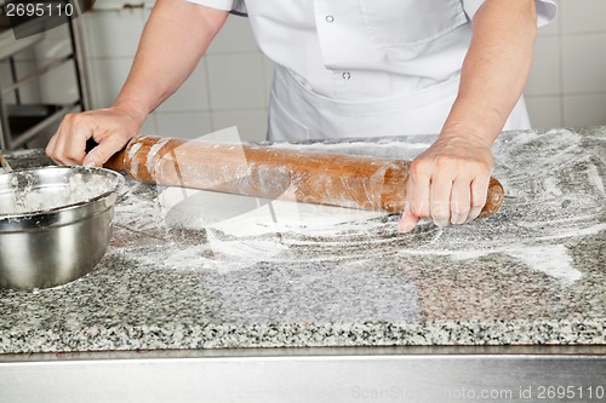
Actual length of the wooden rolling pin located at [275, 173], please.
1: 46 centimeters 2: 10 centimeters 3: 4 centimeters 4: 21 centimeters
1
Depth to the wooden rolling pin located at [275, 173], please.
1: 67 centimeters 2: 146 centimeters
2
